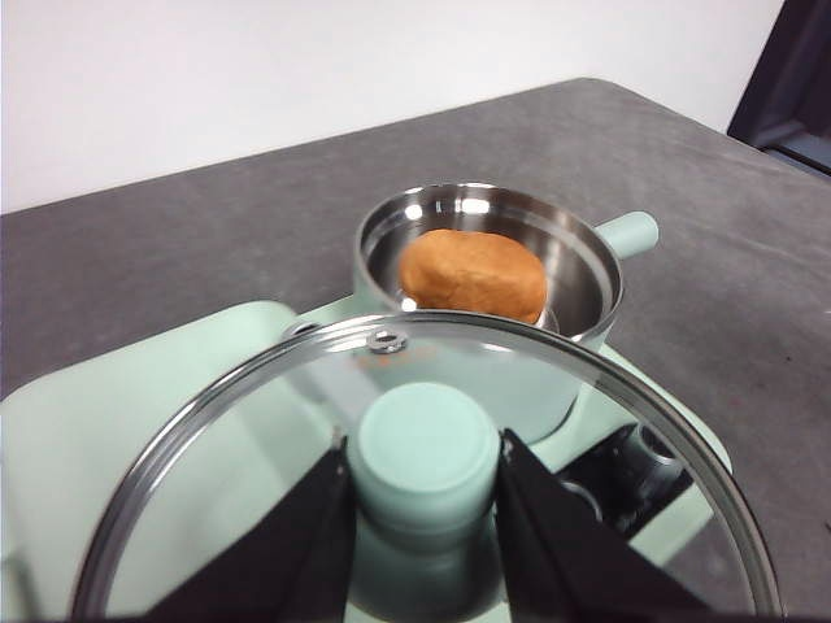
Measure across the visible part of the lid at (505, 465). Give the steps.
True size ≈ 15.5 cm
Edge pixels: (133, 465), (725, 465)
Size in the image = 725 − 133 = 592 px
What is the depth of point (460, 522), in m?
0.105
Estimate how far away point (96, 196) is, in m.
0.585
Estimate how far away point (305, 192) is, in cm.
62.8
